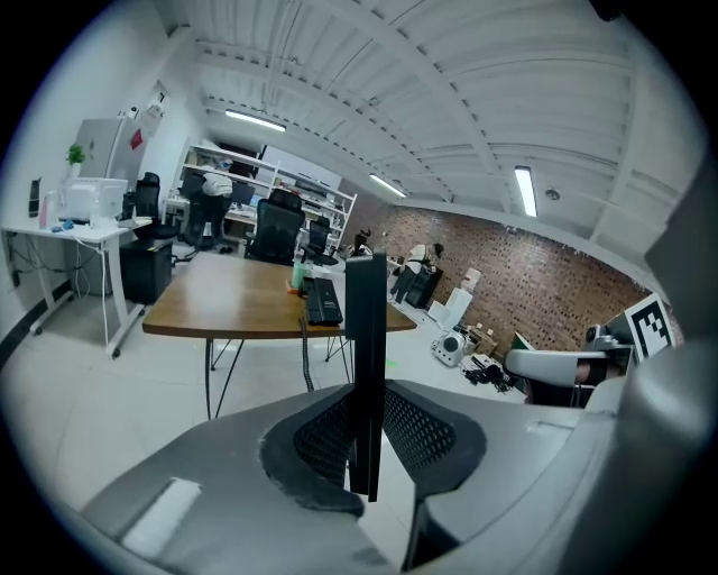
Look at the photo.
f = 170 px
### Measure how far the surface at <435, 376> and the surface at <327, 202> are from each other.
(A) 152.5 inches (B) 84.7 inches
(A)

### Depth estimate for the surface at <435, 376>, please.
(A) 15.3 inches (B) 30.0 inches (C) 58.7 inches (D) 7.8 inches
(C)

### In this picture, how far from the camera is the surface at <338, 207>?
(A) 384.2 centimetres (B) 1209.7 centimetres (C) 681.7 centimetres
(A)

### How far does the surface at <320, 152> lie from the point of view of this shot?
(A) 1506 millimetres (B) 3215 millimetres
(B)

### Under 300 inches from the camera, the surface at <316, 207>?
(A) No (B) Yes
(B)

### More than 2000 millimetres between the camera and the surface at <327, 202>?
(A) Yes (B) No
(A)

